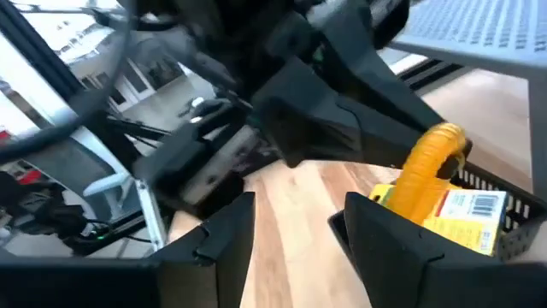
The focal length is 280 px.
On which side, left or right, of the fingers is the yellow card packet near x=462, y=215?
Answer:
Right
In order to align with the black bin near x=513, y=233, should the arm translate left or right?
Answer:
Right
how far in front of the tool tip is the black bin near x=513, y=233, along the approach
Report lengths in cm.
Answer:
8.6cm
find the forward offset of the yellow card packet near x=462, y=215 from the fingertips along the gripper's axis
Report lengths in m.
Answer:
0.101m
